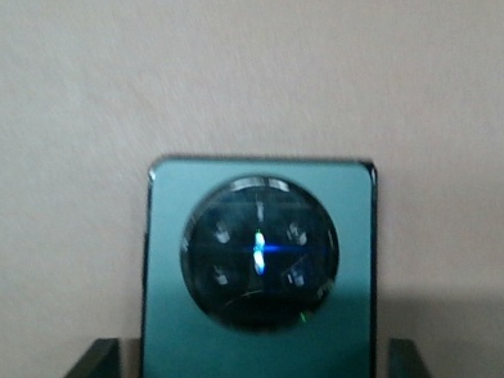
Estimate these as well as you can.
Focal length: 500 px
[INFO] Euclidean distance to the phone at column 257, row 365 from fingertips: 32 mm
